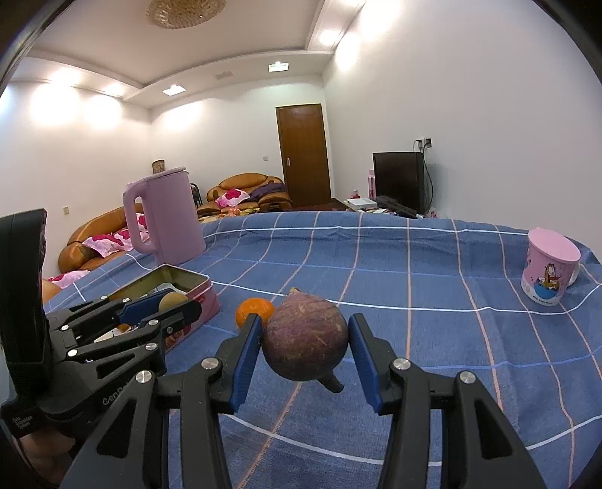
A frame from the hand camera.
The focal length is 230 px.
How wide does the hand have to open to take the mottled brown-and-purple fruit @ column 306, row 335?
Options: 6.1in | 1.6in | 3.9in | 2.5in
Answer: 1.6in
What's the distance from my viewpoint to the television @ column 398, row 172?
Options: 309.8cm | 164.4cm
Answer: 164.4cm
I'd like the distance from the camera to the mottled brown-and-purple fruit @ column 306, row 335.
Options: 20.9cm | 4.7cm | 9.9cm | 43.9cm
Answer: 9.9cm
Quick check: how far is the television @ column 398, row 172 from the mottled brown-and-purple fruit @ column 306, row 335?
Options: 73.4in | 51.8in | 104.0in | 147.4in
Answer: 73.4in
